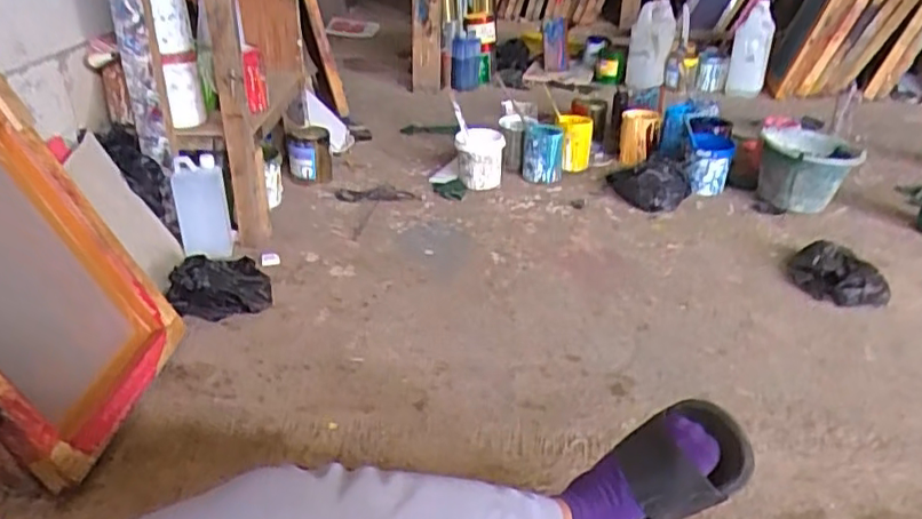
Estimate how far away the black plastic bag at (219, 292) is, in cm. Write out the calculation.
Edge pixels: (165, 293), (272, 297)
True span ≈ 20.3 cm
Span in pixels = √((272 − 165)² + (297 − 293)²) = 107 px
Focal length ≈ 690 px
Distance from the camera = focal length × true span / span in pixels = 690 × 20.3 / 107 = 130.9 cm
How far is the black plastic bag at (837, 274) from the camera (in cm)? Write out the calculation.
Edge pixels: (800, 249), (884, 305)
True span ≈ 20.1 cm
Span in pixels = √((884 − 800)² + (305 − 249)²) = 101 px
Distance from the camera = focal length × true span / span in pixels = 690 × 20.1 / 101 = 137.3 cm
